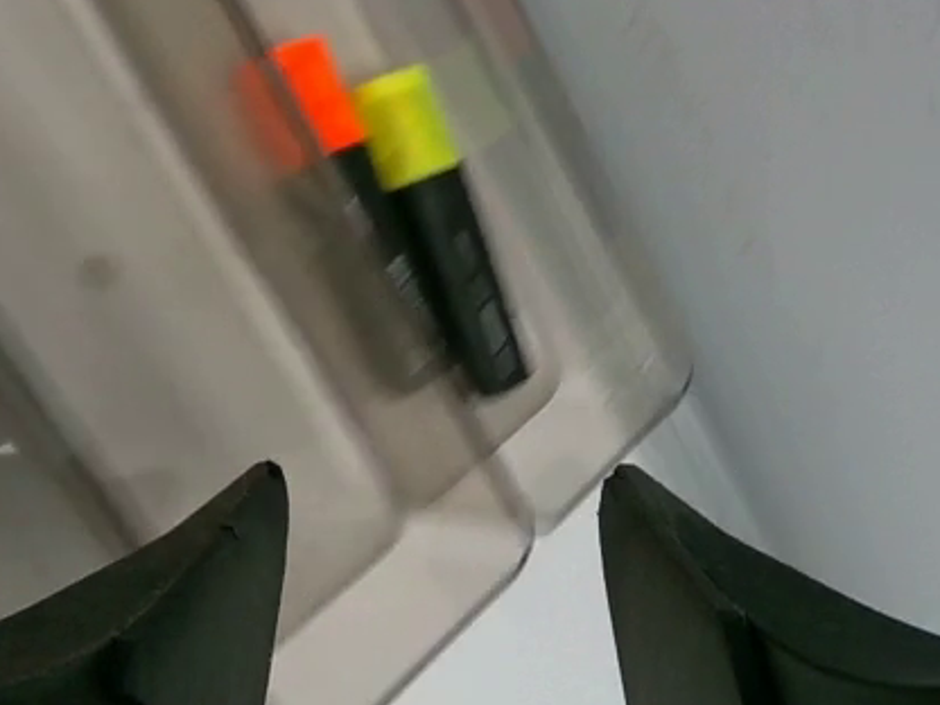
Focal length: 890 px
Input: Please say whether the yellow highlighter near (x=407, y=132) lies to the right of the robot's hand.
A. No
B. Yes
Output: A. No
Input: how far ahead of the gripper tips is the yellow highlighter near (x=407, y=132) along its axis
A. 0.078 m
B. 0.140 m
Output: B. 0.140 m
